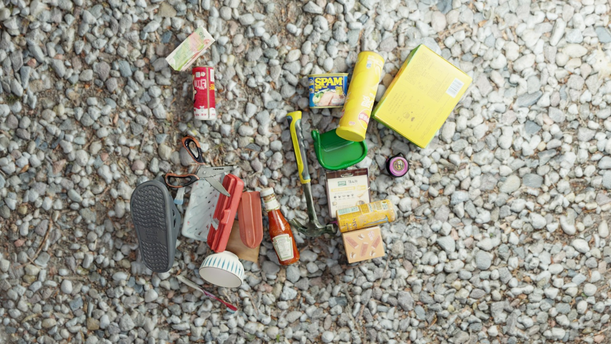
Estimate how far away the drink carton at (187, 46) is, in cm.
108.9
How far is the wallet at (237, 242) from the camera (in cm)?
116.9
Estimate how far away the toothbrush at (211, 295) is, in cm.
119.1
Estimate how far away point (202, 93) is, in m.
1.08
